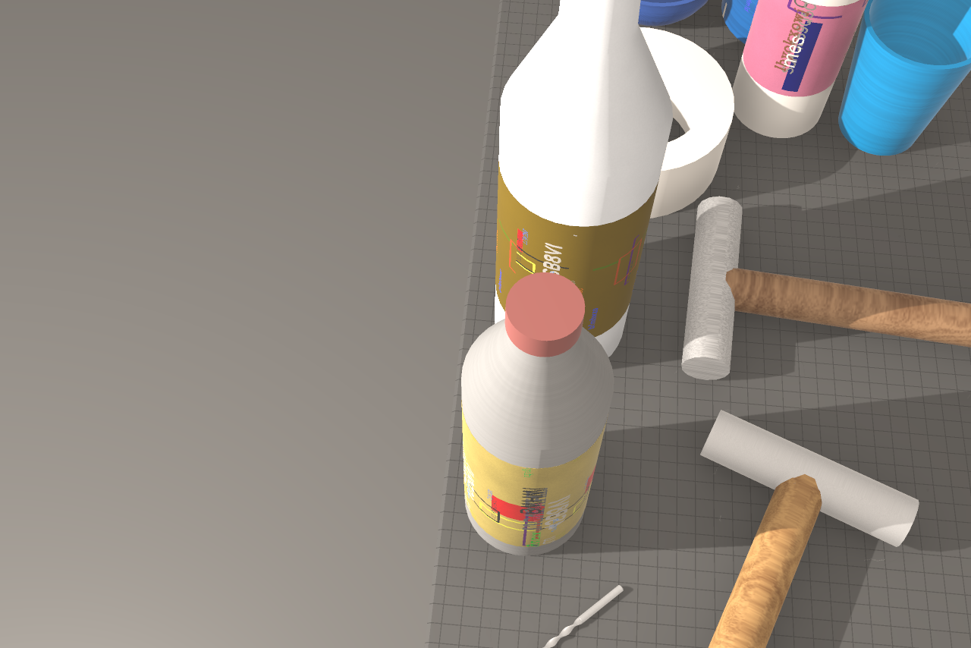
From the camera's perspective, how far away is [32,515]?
140.1 centimetres

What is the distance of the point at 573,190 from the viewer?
1.565ft

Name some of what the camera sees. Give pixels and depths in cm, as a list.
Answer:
- hammer (792, 519): 56.3 cm

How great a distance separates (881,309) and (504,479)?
0.265 metres

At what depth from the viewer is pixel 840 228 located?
68.2 cm

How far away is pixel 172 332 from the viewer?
153.2 cm

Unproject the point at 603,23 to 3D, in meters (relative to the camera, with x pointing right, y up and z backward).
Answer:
(0.045, 0.114, -0.421)

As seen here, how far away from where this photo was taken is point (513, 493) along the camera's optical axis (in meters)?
0.503

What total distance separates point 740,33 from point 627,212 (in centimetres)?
30.4

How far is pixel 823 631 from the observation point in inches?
22.06

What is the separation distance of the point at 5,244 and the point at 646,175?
1.356m

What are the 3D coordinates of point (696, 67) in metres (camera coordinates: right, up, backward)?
(0.130, 0.158, -0.681)

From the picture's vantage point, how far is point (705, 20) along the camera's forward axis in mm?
766

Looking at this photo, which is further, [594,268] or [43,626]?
[43,626]

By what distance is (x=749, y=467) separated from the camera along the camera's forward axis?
583mm

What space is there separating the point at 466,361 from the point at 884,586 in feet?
0.870

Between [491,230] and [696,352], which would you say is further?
[491,230]

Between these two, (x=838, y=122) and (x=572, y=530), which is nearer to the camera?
(x=572, y=530)
